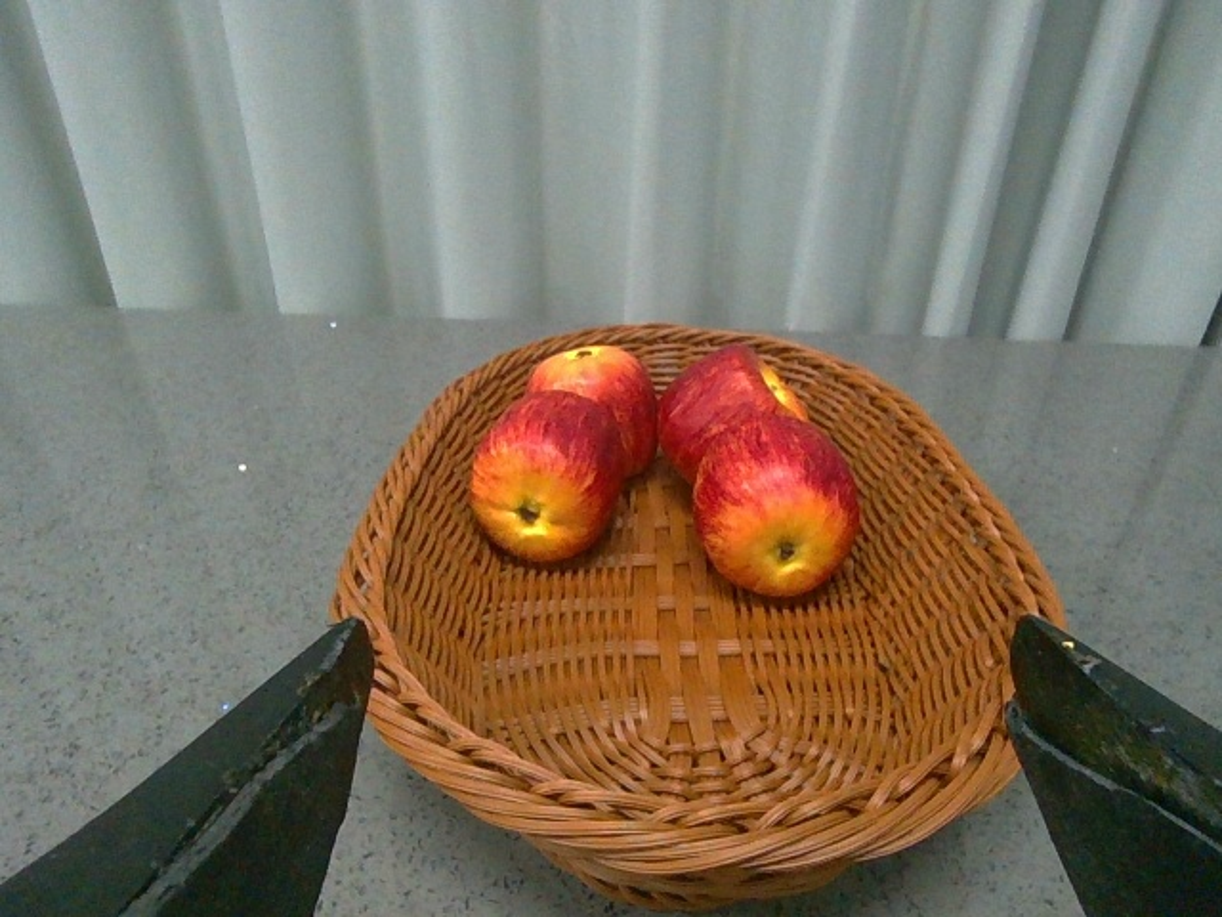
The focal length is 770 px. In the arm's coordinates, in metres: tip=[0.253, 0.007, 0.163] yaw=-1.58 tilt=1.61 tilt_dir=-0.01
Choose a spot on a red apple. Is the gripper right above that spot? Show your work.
Red apple: at (548, 459)
Spot straight below the gripper: below the picture
Offset right in the picture ≈ -0.032 m
Offset up in the picture ≈ 0.190 m
Picture right, in the arm's axes = (cos(yaw), sin(yaw)) = (cos(-1.58), sin(-1.58)) = (-0.009, -1.000)
Picture up, in the arm's axes = (-sin(yaw), cos(yaw)) = (1.000, -0.009)
Move = offset right × picture right + offset up × picture up = -0.032 × (-0.009, -1.000) + 0.190 × (1.000, -0.009) = (0.190, 0.030) m
New position = tip + move = (0.253, 0.007) + (0.190, 0.030) = (0.443, 0.037) m
Length of the move = √(0.190² + 0.030²) = 0.192 m
Lined up (within 0.02 m)? 0.192 ≥ 0.02, so no
